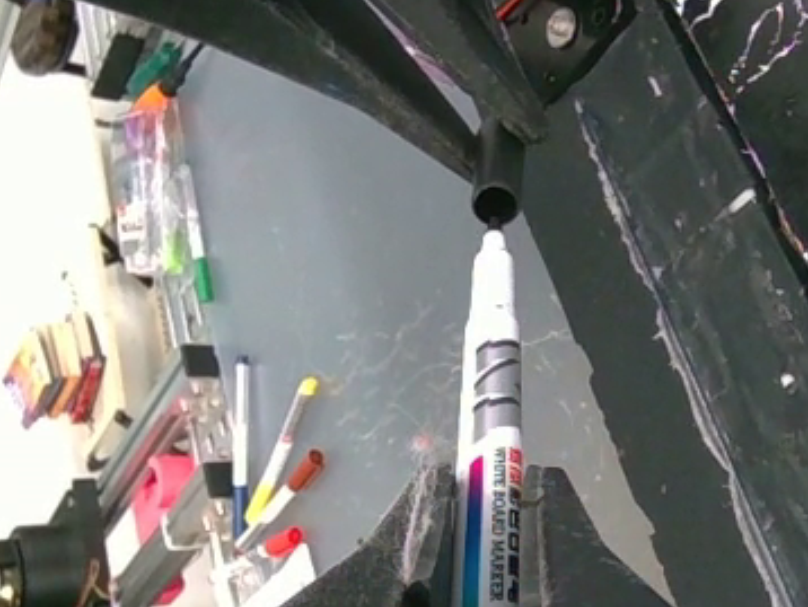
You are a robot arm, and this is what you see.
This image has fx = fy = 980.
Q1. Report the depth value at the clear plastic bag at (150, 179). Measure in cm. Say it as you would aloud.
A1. eighty-five centimetres

